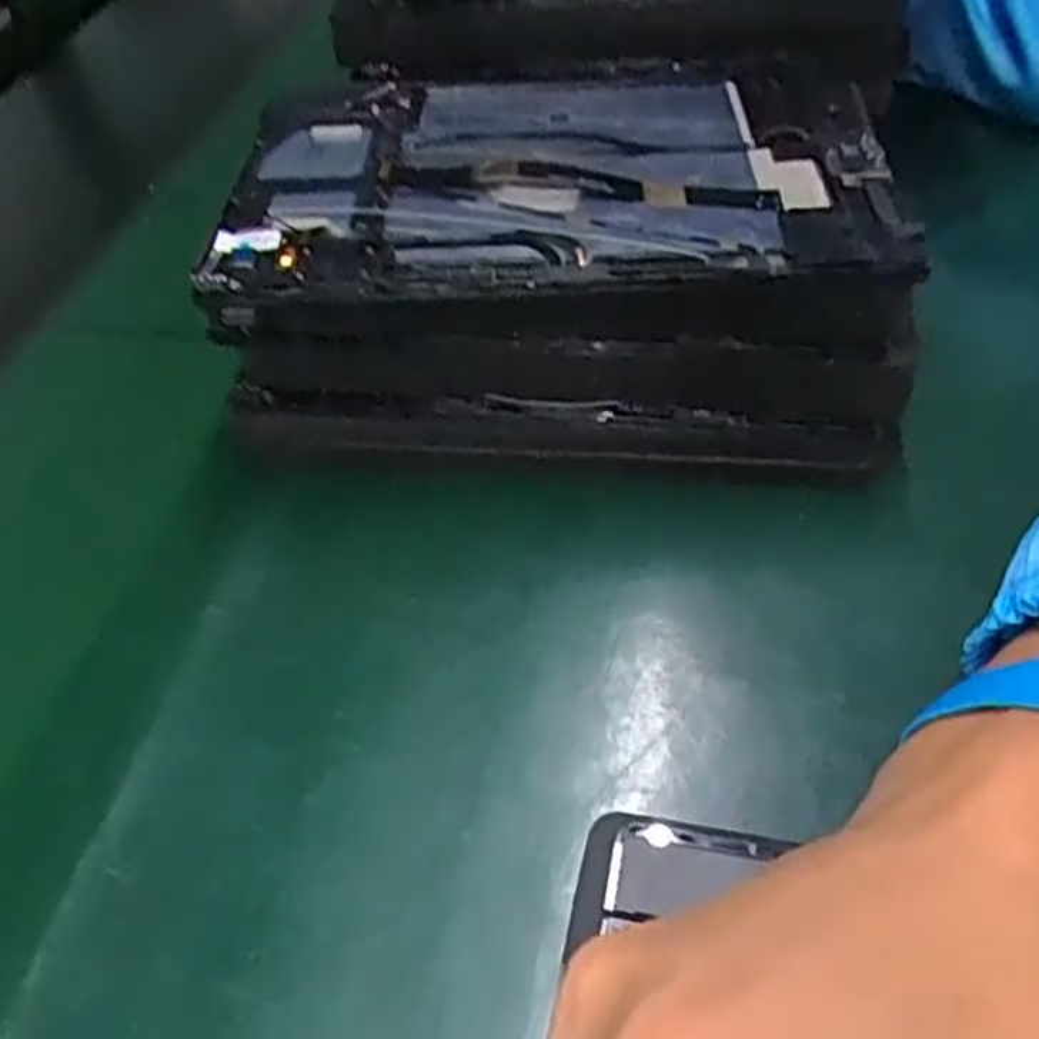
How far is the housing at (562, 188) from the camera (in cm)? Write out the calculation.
Edges: (202, 254), (922, 230)
Real size ≈ 27.2 cm
Size in the image = √((922 − 202)² + (254 − 230)²) = 720 px
Focal length ≈ 970 px
Depth = focal length × real size / size in the image = 970 × 27.2 / 720 = 36.6 cm
